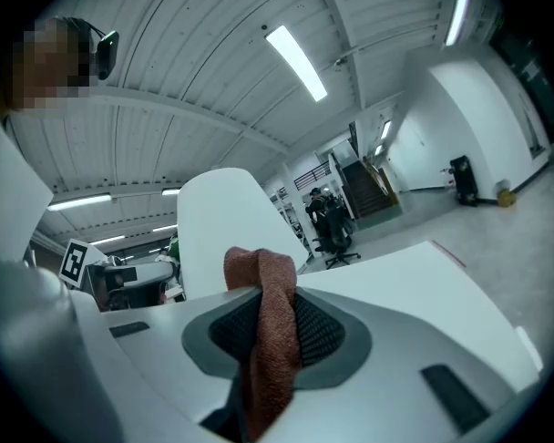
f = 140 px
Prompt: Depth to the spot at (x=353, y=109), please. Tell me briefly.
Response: 2.26 m.

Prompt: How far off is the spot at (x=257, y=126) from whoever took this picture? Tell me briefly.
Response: Its depth is about 2.22 m.

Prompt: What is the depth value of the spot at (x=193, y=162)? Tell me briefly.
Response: Close to 2.44 m.

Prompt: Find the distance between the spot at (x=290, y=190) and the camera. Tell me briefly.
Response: That's 3.47 m.

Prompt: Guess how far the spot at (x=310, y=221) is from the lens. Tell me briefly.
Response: Approximately 3.38 m.

